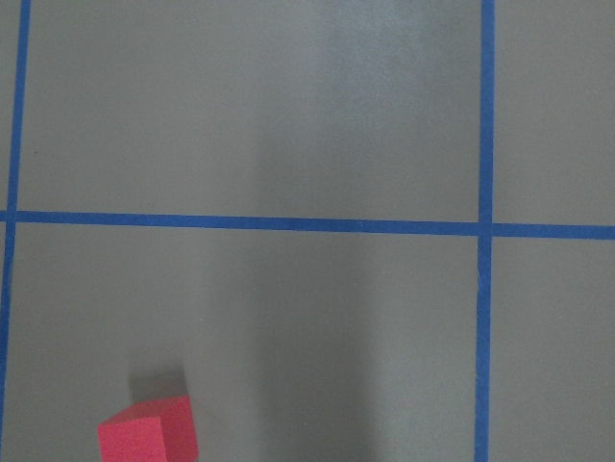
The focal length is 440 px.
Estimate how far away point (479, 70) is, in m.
0.341
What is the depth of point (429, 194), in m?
0.344
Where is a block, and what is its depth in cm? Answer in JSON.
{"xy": [152, 430], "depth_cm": 31.5}
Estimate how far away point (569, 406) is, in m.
0.325
